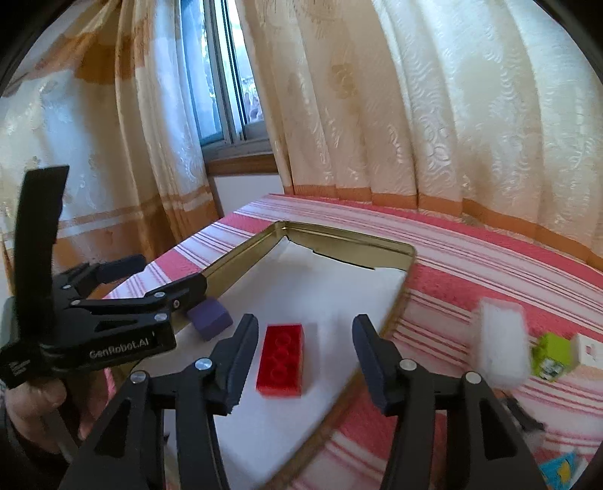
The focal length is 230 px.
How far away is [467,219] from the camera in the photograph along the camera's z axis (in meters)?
0.347

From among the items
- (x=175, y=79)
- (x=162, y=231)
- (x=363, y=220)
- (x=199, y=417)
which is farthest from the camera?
(x=162, y=231)

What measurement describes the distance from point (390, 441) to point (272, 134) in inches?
22.96

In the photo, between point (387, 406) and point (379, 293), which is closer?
point (387, 406)

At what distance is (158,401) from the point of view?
0.062 m

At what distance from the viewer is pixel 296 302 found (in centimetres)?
25.1

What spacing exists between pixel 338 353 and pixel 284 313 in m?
0.076

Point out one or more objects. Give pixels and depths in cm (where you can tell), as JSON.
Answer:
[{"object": "white cube", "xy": [590, 351]}, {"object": "purple block", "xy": [211, 319], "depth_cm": 21.8}, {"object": "gold metal tray", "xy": [392, 249], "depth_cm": 23.9}, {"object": "white box", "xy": [499, 343]}, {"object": "green cube", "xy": [552, 356]}, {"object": "red studded brick", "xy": [282, 354], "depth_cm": 17.4}]

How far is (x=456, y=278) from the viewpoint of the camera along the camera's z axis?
0.244m

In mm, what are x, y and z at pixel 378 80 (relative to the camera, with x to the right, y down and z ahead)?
(123, -296, 283)

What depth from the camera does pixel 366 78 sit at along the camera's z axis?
0.290 meters

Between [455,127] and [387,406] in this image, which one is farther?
[455,127]

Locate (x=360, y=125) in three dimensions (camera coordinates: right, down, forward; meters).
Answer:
(0.105, -0.250, 0.370)

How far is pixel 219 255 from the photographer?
37.6 cm

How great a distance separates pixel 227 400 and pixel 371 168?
435 mm

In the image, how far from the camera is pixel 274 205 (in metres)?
0.532

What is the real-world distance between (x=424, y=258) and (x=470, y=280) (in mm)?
75

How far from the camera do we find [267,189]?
2.299ft
